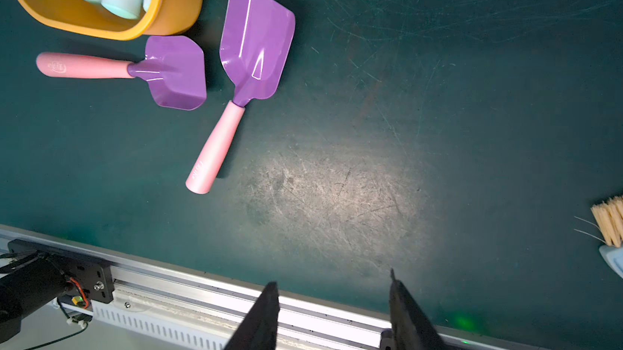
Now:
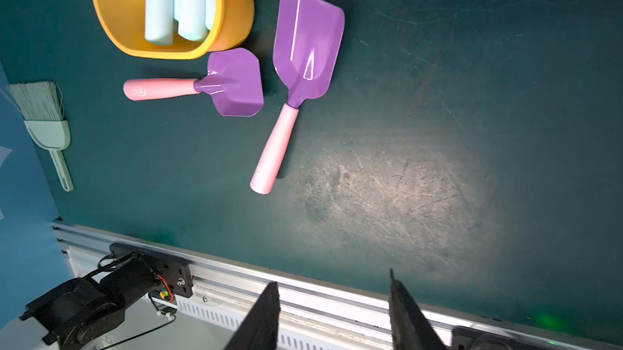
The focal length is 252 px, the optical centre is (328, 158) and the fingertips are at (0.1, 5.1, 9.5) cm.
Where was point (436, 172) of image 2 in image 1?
[375, 182]
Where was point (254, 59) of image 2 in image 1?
[199, 49]
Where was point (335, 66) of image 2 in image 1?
[284, 69]
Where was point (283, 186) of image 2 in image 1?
[223, 187]
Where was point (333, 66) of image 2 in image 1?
[282, 69]
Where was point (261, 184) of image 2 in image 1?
[199, 183]
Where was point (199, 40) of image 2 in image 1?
[133, 19]
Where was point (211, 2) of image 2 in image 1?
out of view
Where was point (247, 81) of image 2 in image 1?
[190, 71]
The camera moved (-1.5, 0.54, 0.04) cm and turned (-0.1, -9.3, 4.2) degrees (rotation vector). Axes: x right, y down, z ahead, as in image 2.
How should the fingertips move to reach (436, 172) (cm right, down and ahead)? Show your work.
Match in image 1: (375, 182)
Lens distortion: small
With the camera's turn undone = (375, 182) rotated by (0.1, 9.3, -4.2) degrees = (421, 177)
Disparity in x = 421 - 436 = -15 px
Pixels from centre = 421 - 328 = 93 px
Depth = (focal length · move right - pixels from centre · move ahead) / disparity = (252 · (-1.5) - 93 · 0.04) / (-15) = (-378 - 3.72) / (-15) = -381.72 / (-15) = 25.4 cm
Right of the camera = (x - centre x) · depth / focal length = (436 - 328) · 25.4 / 252 = 10.9 cm
Down from the camera = (y - centre y) · depth / focal length = (172 - 158) · 25.4 / 252 = 1.4 cm
From the fingertips = (right, down, depth) - fingertips = (10.9, 1.4, 25.4) - (0.1, 5.1, 9.5) = (10.8, -3.7, 15.9) cm
Would the fingertips close on that exact spot? no
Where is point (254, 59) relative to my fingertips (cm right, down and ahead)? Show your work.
Match in image 1: (199, 49)
Lens distortion: small
With the camera's turn undone = (199, 49) rotated by (0.1, 9.3, -4.2) degrees = (240, 63)
Disparity in x = 240 - 254 = -14 px
Pixels from centre = 240 - 328 = -88 px
Depth = (focal length · move right - pixels from centre · move ahead) / disparity = (252 · (-1.5) - (-88) · 0.04) / (-14) = (-378 - (-3.52)) / (-14) = -374.48 / (-14) = 26.7 cm
Right of the camera ≈ -7.8 cm
Down from the camera ≈ -9.9 cm
From the fingertips = (right, down, depth) - fingertips = (-7.8, -9.9, 26.7) - (0.1, 5.1, 9.5) = (-7.9, -15.0, 17.2) cm
Would the fingertips close on that exact spot? no
